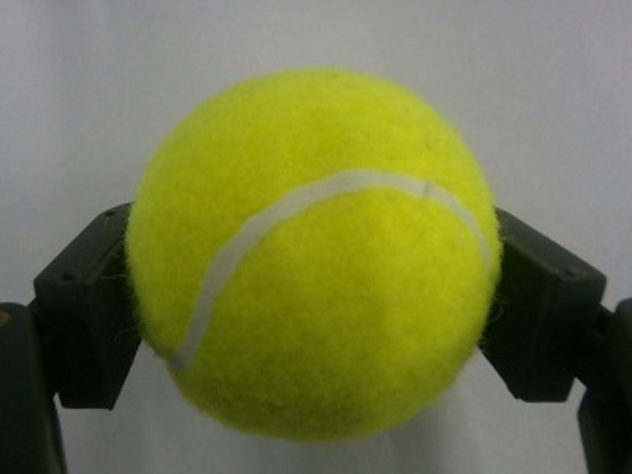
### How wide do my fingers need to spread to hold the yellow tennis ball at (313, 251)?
0.063 metres

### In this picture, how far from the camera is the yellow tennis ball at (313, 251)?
0.060 metres

